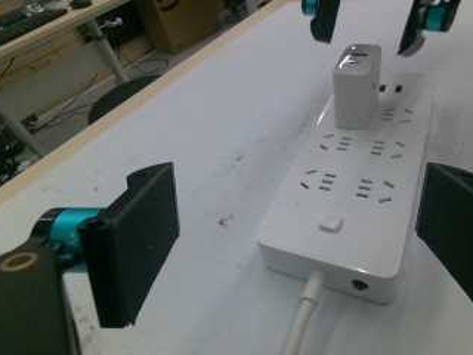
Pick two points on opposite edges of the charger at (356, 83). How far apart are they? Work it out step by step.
Actual size: about 6.4 cm
Opposite edges: (356, 45), (356, 129)
Apparent size = 129 - 45 = 84 px
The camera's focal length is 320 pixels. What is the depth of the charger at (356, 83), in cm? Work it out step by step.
Distance from the camera = focal length * actual size / apparent size = 320 * 6.4 / 84 = 24.4 cm
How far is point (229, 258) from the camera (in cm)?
23.0
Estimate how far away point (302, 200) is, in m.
0.215
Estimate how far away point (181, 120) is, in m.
0.386
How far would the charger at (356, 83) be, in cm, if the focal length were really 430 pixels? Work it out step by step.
Distance from the camera = focal length * actual size / apparent size = 430 * 6.4 / 84 = 32.8 cm
